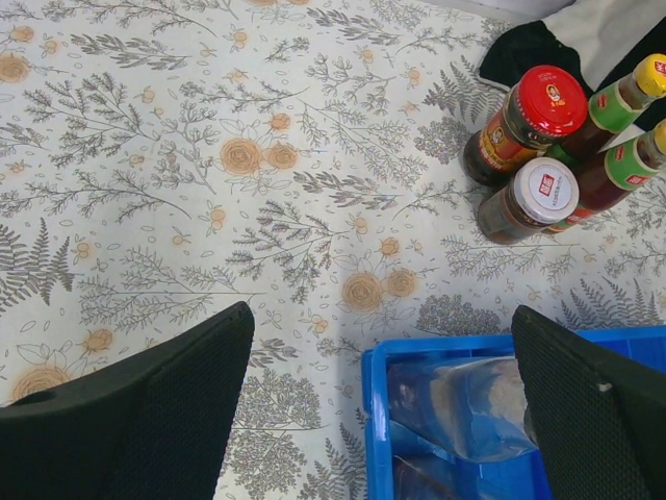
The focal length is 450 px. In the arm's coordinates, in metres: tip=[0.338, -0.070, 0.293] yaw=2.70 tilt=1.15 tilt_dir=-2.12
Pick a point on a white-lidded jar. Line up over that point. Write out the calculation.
White-lidded jar: at (536, 200)
Going straight down, the gripper lands at: (314, 354)
Gap right in the picture ≈ 0.183 m
Gap up in the picture ≈ 0.133 m
Picture right, in the arm's axes = (cos(yaw), sin(yaw)) = (cos(2.70), sin(2.70)) = (-0.904, 0.427)
Picture up, in the arm's axes = (-sin(yaw), cos(yaw)) = (-0.427, -0.904)
Move = gap right * picture right + gap up * picture up = 0.183 * (-0.904, 0.427) + 0.133 * (-0.427, -0.904) = (-0.222, -0.042) m
New position = tip + move = (0.338, -0.070) + (-0.222, -0.042) = (0.116, -0.112) m
Length of the move = sqrt((-0.222)^2 + (-0.042)^2) = 0.226 m
Lined up already (within 0.02 m)? 0.226 >= 0.02, so no
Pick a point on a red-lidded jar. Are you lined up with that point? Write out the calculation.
Red-lidded jar: at (542, 114)
Going straight down, the gripper lands at: (314, 354)
Gap right in the picture ≈ 0.169 m
Gap up in the picture ≈ 0.194 m
Picture right, in the arm's axes = (cos(yaw), sin(yaw)) = (cos(2.70), sin(2.70)) = (-0.904, 0.427)
Picture up, in the arm's axes = (-sin(yaw), cos(yaw)) = (-0.427, -0.904)
Move = gap right * picture right + gap up * picture up = 0.169 * (-0.904, 0.427) + 0.194 * (-0.427, -0.904) = (-0.236, -0.103) m
New position = tip + move = (0.338, -0.070) + (-0.236, -0.103) = (0.102, -0.173) m
Length of the move = sqrt((-0.236)^2 + (-0.103)^2) = 0.257 m
Lined up (within 0.02 m)? 0.257 >= 0.02, so no
